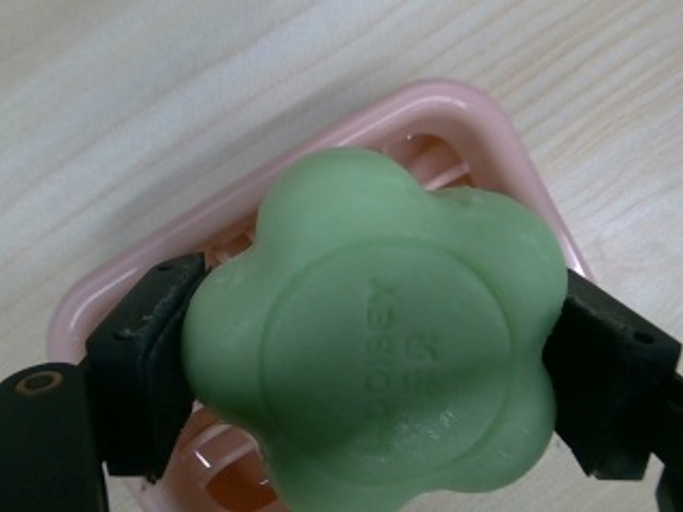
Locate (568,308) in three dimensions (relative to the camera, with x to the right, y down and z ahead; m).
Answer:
(0.039, 0.009, 0.081)

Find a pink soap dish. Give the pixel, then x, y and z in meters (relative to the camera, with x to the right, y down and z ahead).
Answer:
(491,137), at (0.036, -0.028, 0.113)

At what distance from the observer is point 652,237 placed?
15.2cm

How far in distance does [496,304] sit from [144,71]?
0.115m

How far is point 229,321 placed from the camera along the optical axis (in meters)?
0.070

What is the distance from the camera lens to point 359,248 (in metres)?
0.067

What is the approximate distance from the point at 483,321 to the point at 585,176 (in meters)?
0.100

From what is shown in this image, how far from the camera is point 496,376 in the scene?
7.4cm

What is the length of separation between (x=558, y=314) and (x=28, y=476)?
7.8 cm

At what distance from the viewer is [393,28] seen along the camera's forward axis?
5.36 inches

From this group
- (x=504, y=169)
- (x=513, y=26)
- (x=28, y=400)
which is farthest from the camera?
(x=513, y=26)

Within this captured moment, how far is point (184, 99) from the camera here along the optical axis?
0.130 meters

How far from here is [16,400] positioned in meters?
0.059

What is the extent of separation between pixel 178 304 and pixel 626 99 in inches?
5.75

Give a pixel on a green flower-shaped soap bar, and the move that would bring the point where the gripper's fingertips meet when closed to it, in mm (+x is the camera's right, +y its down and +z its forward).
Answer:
(376, 342), offset (2, 5, -44)

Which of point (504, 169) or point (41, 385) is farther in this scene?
point (504, 169)

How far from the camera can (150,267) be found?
10.4 centimetres

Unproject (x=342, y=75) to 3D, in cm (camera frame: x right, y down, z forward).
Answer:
(0.0, -5.3, 13.5)

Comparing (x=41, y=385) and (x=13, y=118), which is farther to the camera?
(x=13, y=118)
